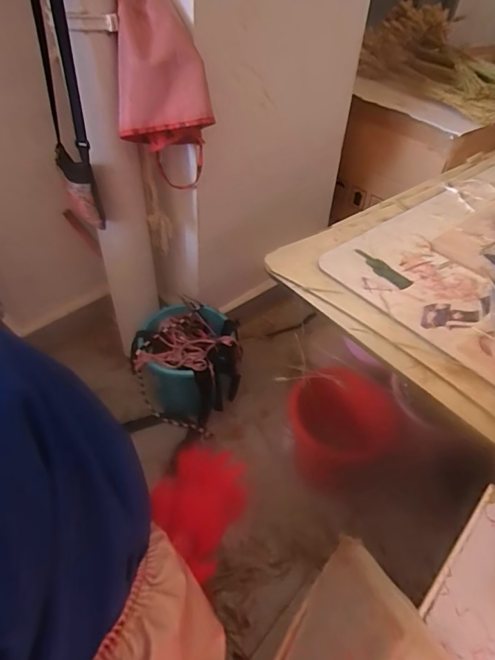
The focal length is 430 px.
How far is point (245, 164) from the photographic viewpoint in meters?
0.974

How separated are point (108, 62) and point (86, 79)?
5.2cm

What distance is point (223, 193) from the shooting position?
1.015m

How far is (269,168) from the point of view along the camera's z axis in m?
0.999

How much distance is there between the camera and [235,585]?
0.833m

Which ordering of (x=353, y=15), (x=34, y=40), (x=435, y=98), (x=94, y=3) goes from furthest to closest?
(x=435, y=98) → (x=353, y=15) → (x=34, y=40) → (x=94, y=3)

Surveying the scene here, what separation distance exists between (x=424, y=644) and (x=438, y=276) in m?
0.538

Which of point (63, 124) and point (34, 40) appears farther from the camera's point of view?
point (63, 124)

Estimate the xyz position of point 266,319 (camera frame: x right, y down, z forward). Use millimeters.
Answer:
(57, -48, 1289)

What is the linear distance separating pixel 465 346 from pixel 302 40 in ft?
2.213

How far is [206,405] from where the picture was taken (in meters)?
1.029

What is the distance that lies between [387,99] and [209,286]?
73.6cm

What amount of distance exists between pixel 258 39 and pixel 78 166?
42.8 cm

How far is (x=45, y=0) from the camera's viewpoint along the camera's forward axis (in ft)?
1.886

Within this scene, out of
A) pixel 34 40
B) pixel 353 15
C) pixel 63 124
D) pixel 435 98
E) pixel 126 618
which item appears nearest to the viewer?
pixel 126 618

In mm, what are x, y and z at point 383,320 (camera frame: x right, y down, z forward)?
(213, -23, 670)

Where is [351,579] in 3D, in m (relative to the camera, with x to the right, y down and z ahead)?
(0.088, 0.202, 0.396)

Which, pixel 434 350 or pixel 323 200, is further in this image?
pixel 323 200

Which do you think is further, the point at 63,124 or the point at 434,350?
the point at 63,124

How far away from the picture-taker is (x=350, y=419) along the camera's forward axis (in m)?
0.907

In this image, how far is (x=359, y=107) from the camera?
3.635 ft

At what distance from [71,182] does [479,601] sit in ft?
2.659

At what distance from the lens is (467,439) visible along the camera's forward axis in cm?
82.7
